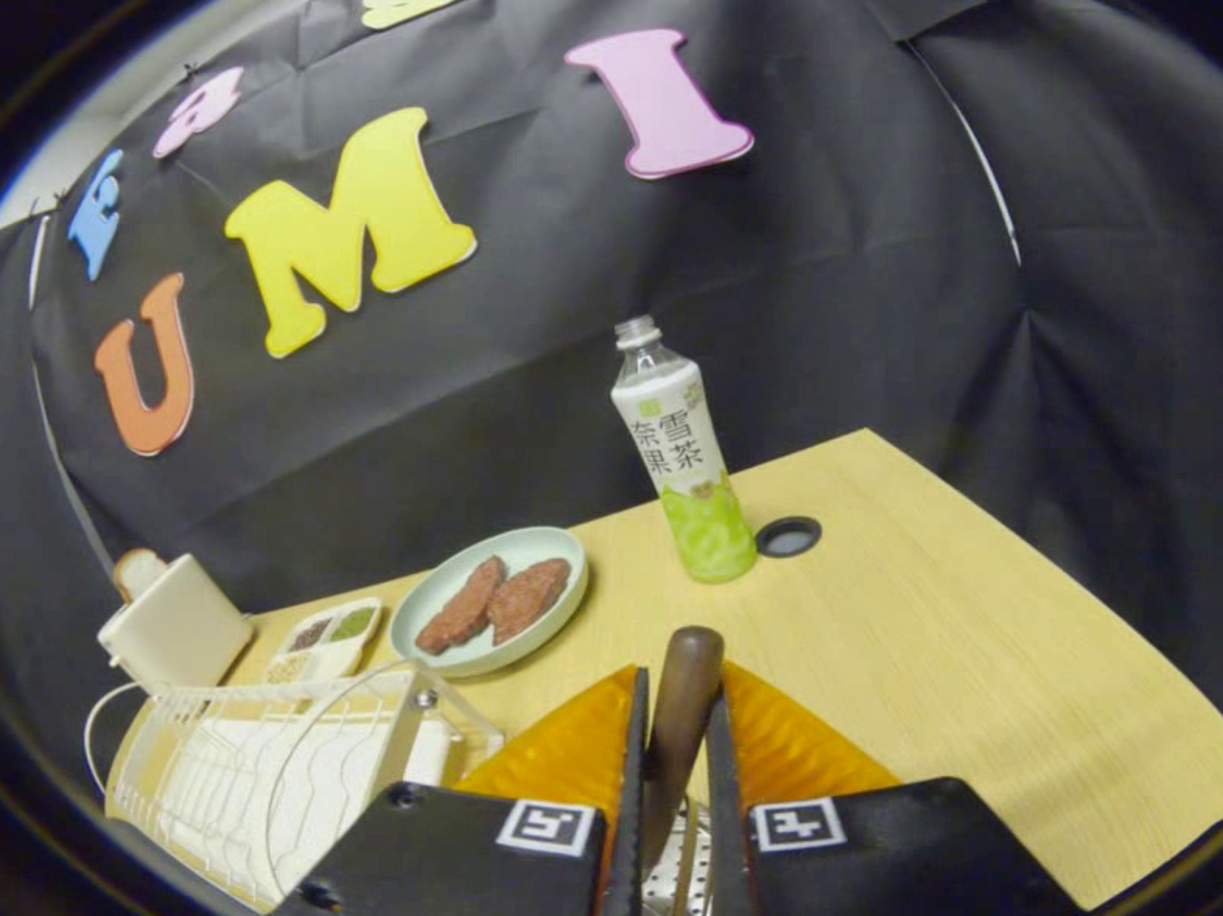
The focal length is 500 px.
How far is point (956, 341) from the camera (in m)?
0.62
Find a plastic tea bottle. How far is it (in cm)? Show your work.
Location: (683, 461)
Opposite edges: (644, 463), (717, 439)
Size in pixels = √((717 − 644)² + (463 − 439)²) = 77 px
True size ≈ 5.0 cm
Distance from the camera = focal length × true size ÷ size in pixels = 500 × 5.0 ÷ 77 = 32.5 cm
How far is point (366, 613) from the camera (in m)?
0.46
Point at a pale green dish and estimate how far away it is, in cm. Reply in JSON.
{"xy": [560, 551], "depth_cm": 46.1}
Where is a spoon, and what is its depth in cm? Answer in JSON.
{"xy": [690, 663], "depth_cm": 12.2}
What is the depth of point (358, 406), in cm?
55.8
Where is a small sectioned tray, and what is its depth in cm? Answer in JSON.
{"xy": [329, 638], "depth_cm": 42.4}
